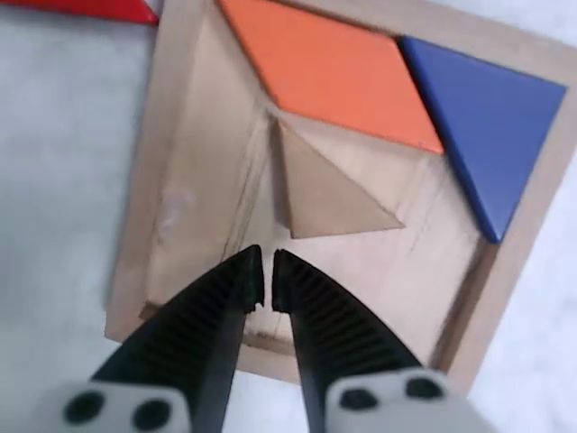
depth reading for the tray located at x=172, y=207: 0.150 m.
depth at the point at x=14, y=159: 0.145 m.
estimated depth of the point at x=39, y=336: 0.160 m.
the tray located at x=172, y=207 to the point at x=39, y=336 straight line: 0.074 m.
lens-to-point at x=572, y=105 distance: 0.129 m.
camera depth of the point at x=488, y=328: 0.146 m.
